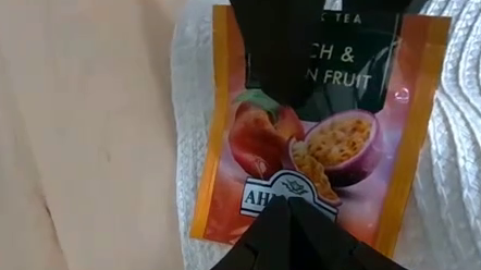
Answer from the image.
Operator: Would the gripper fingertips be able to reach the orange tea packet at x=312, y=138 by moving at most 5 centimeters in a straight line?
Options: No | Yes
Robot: Yes
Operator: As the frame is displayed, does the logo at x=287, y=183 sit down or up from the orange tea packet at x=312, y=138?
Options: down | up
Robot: down
